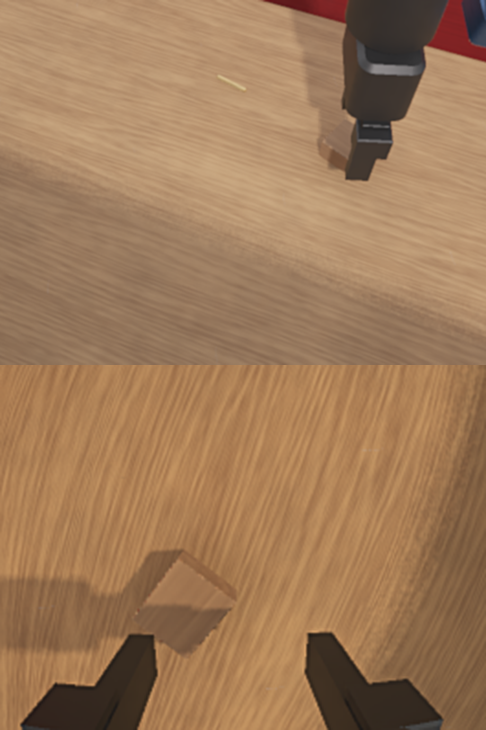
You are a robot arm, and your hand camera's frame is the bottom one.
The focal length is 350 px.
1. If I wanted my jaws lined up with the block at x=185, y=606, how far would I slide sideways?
left: 24mm
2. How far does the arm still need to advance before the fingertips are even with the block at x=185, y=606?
40mm
